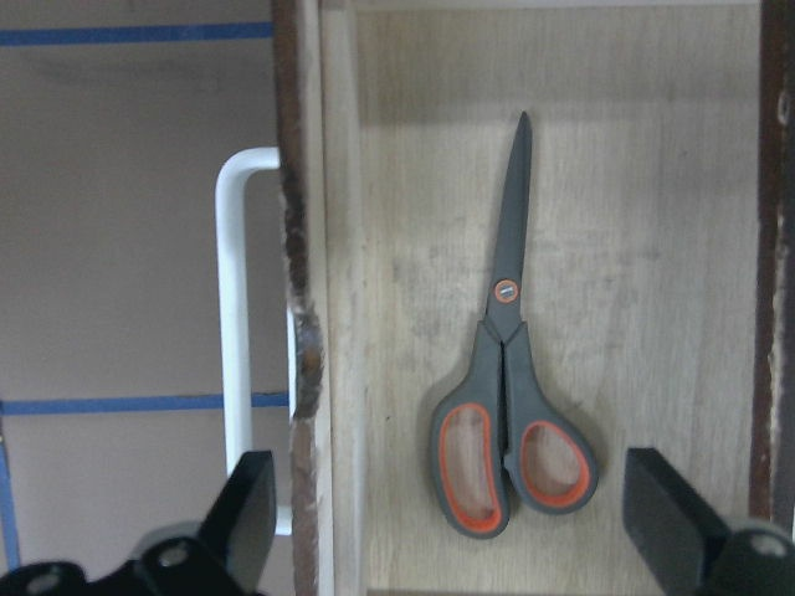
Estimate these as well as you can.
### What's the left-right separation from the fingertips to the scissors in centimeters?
Approximately 3.1cm to the right.

